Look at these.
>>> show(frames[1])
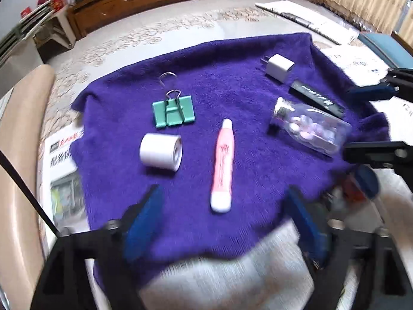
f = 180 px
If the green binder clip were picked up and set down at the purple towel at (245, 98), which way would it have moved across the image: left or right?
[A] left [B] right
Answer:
B
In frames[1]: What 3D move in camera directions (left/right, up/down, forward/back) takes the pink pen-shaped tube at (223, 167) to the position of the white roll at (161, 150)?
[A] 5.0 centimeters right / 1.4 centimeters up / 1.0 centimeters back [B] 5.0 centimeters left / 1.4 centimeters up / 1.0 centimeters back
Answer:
B
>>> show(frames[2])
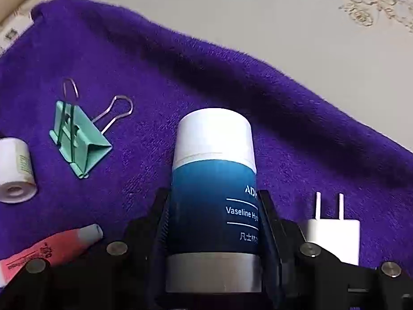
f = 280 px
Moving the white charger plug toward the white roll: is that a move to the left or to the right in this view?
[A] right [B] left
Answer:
B
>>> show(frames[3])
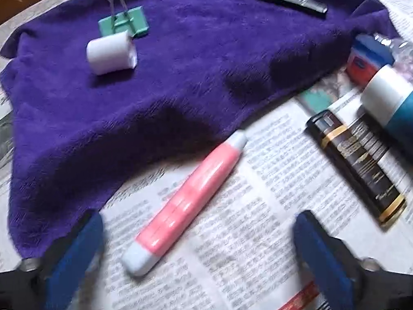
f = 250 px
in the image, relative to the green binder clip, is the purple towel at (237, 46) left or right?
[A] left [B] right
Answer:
B
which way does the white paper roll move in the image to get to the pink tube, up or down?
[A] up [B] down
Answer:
B
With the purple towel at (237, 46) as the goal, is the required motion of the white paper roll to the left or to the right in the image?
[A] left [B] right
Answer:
B
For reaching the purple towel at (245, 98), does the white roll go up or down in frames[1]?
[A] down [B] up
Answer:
B
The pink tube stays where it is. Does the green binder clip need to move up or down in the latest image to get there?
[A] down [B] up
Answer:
A
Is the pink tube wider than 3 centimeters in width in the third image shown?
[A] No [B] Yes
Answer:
A
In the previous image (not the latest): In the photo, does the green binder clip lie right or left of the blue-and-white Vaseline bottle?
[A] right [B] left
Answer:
B
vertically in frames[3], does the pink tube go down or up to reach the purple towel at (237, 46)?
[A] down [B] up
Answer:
B
